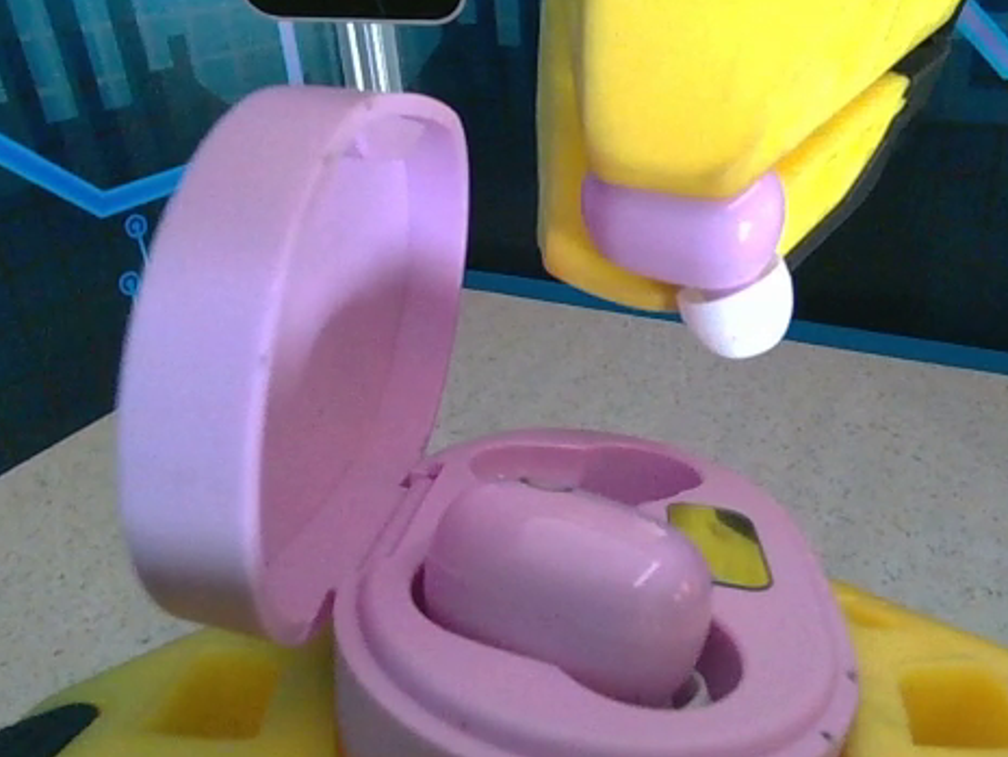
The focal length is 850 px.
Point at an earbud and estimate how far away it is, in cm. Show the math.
Pixel: (569, 580)
Edge pixels: (439, 527), (706, 637)
Apparent size = √((706 − 439)² + (637 − 527)²) = 289 px
Actual size ≈ 2.3 cm
Distance = focal length × actual size / apparent size = 850 × 2.3 / 289 = 6.8 cm
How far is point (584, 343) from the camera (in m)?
0.68
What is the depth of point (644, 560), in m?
0.06
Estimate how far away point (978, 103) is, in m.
0.59
